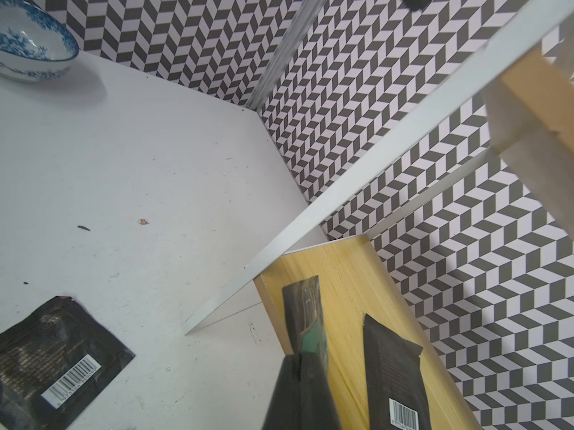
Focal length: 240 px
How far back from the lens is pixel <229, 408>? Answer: Looks like 26.3 cm.
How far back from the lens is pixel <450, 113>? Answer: Looks like 9.7 cm.
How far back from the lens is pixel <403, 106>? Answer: Looks like 46.7 cm.
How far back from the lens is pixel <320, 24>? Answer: Looks like 57.1 cm.
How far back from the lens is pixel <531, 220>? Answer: Looks like 36.9 cm.
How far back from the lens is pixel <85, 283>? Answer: Looks like 24.9 cm.
